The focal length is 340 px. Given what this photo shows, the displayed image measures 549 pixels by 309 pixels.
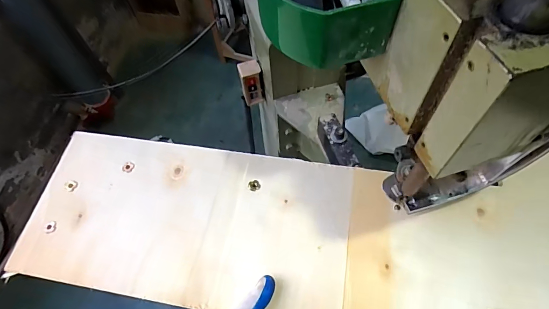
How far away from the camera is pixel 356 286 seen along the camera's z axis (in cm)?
41.1

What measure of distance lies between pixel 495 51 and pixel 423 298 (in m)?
0.32

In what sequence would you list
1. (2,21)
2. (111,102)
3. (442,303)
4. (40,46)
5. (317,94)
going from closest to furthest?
(442,303)
(317,94)
(2,21)
(40,46)
(111,102)

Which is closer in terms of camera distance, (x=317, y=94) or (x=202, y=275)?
(x=202, y=275)

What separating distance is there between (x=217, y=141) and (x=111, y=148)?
1207mm

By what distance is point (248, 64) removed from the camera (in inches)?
31.19

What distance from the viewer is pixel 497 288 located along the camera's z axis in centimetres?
40.6

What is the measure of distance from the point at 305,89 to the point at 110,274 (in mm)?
539

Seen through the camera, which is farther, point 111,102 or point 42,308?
point 111,102

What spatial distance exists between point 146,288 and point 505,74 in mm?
435

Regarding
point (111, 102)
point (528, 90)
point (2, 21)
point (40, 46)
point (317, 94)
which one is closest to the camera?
point (528, 90)

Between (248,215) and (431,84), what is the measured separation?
29.8 centimetres

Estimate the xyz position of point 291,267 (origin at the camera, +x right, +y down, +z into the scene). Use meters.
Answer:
(0.022, 0.144, 0.429)

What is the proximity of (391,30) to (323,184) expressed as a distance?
250mm

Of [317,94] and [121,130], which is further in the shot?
[121,130]

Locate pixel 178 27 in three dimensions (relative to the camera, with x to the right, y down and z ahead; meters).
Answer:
(-0.599, -0.794, 2.111)

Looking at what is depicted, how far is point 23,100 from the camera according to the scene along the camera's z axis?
1438 mm

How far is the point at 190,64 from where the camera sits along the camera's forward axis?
6.135ft

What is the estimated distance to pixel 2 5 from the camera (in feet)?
4.01

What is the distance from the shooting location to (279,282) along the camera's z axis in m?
0.42

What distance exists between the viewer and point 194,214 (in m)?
0.47

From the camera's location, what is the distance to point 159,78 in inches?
71.47

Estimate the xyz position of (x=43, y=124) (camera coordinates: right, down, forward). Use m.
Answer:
(-1.073, -0.142, 1.568)
